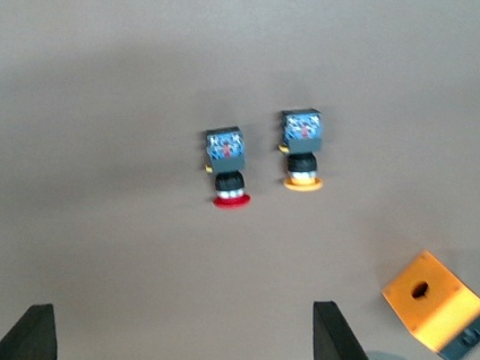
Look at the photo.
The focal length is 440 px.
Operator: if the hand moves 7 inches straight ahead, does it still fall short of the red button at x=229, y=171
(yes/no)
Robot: Yes
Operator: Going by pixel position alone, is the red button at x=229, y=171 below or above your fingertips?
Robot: Above
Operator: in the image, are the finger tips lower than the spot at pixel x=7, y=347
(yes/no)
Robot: No
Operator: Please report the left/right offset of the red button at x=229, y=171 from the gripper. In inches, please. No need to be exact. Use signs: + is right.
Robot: +1
